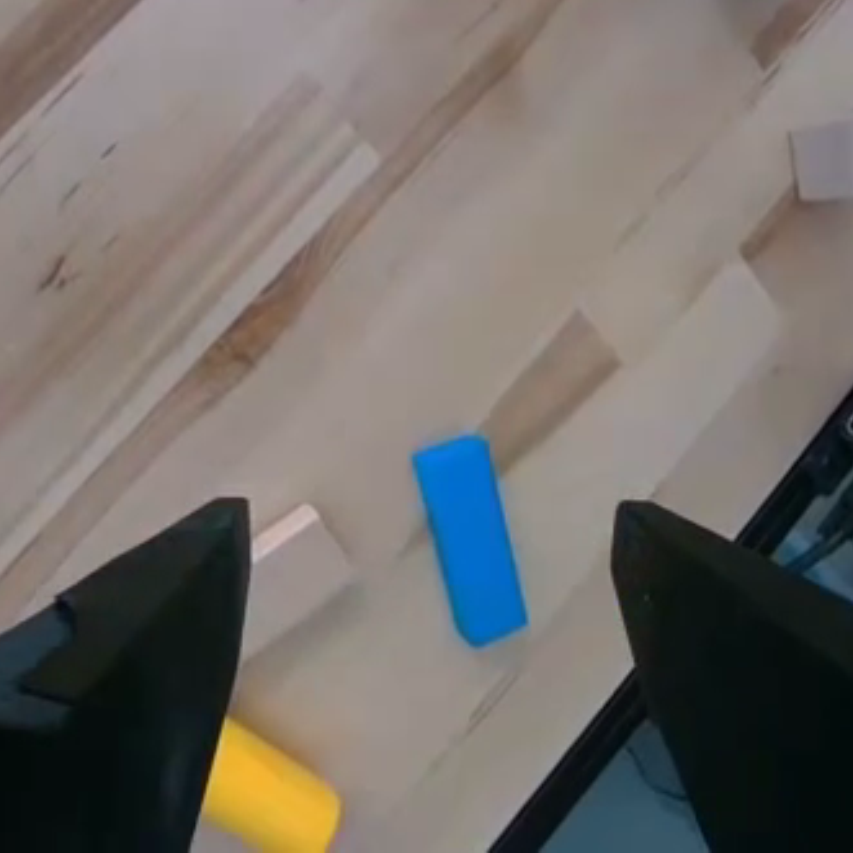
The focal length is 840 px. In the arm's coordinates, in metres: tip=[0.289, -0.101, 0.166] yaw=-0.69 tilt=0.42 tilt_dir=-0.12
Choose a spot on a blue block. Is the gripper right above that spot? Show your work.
Blue block: at (454, 465)
Going straight down, the gripper lands at: (212, 390)
Error right in the picture ≈ 0.085 m
Error up in the picture ≈ -0.029 m
Picture right, in the arm's axes = (cos(yaw), sin(yaw)) = (cos(-0.69), sin(-0.69)) = (0.771, -0.637)
Picture up, in the arm's axes = (-sin(yaw), cos(yaw)) = (0.637, 0.771)
Move = error right × picture right + error up × picture up = 0.085 × (0.771, -0.637) + (-0.029) × (0.637, 0.771) = (0.047, -0.077) m
Target = tip + move = (0.289, -0.101) + (0.047, -0.077) = (0.336, -0.178) m
Distance to move = √(0.047² + (-0.077)²) = 0.090 m
Lined up (within 0.02 m)? 0.090 ≥ 0.02, so no
